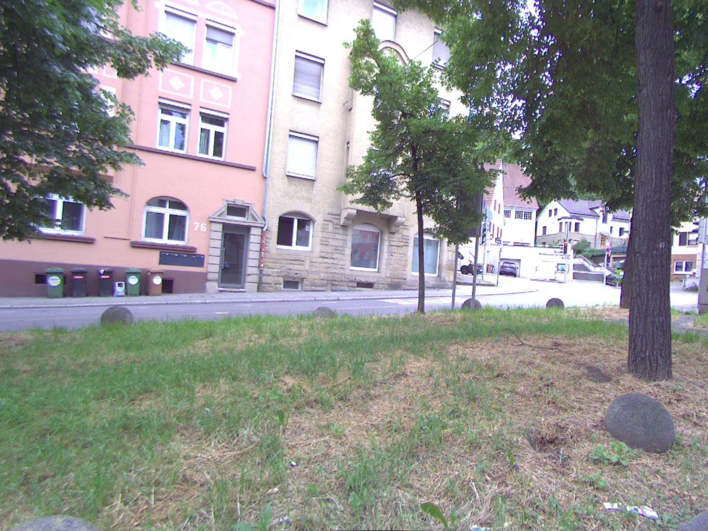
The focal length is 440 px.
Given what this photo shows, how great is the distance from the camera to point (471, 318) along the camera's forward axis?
7.67 metres

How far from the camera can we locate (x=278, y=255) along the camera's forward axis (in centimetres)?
1831

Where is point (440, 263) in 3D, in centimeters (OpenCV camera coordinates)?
(443, -11, 2197)

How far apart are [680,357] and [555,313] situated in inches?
147

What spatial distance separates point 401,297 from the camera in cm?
1644

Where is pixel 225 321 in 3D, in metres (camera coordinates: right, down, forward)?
(-2.13, 0.90, 7.40)

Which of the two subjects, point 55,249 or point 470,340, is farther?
point 55,249

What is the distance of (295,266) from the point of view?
60.9ft

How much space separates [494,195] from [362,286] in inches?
1391

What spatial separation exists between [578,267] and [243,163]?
1663 inches

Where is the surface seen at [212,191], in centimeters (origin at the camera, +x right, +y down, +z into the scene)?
(-539, -271, 1712)

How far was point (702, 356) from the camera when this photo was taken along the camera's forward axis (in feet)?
18.7

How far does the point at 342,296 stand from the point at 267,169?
19.4 ft

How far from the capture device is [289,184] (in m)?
18.4

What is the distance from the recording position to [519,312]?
9.58m

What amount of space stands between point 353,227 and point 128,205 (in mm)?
9153

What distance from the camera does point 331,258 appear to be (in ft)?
63.3

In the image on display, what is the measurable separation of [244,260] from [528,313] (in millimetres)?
12000

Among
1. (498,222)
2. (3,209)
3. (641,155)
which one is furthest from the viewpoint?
(498,222)

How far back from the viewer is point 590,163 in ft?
22.1

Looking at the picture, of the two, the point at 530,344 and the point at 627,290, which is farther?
the point at 530,344

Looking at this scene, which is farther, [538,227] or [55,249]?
[538,227]

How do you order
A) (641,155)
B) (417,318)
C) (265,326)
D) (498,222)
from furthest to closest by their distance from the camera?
1. (498,222)
2. (417,318)
3. (265,326)
4. (641,155)
